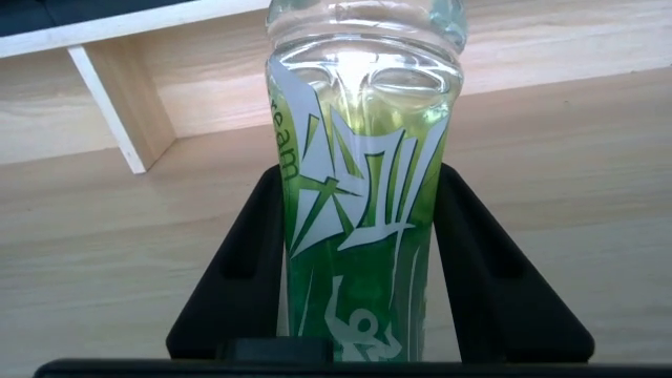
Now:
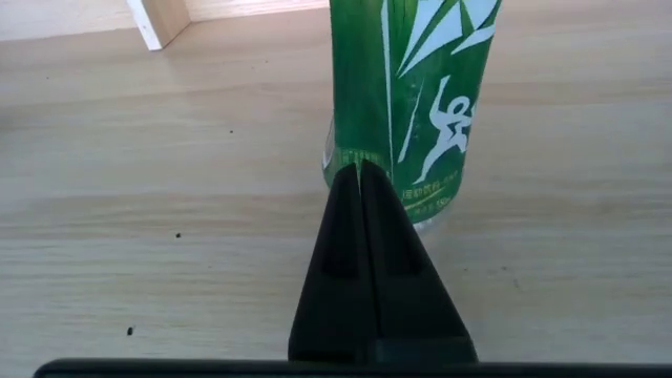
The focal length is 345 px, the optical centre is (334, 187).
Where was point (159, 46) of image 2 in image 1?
[143, 170]
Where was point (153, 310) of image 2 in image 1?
out of view
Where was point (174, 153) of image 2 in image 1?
[148, 307]
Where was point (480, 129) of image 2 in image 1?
hidden
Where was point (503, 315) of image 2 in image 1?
out of view
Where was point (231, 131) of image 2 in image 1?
hidden
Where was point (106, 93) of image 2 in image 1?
[85, 228]
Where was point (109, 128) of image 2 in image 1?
[83, 274]
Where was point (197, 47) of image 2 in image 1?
[180, 168]
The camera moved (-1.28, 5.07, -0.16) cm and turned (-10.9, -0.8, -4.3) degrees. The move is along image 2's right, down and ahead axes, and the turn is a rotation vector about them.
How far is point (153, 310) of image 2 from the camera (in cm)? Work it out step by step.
Match in image 1: out of view, so can't triangulate
Estimated depth ≈ 15.7 cm
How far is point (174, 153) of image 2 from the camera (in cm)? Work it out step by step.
Match in image 1: (148, 307)
Lens distortion: small
With the camera's turn undone = (148, 307) rotated by (10.9, 0.8, 4.3) degrees = (156, 224)
Parallax in y = 224 − 153 = 71 px
Pixels from centre = 224 − 187 = 37 px
Depth = (focal length × move down − pixels from centre × move ahead) ÷ parallax = (345 × 5.07 − 37 × (-0.16)) ÷ 71 = (1749.15 − (-5.92)) ÷ 71 = 1755.07 ÷ 71 = 24.7 cm
